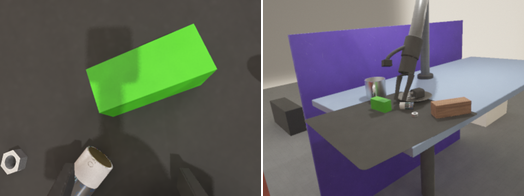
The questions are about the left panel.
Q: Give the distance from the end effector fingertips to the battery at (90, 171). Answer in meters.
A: Around 0.026 meters
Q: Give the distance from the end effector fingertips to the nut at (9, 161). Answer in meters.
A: Around 0.119 meters
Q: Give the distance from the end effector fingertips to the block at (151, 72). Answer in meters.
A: Around 0.072 meters
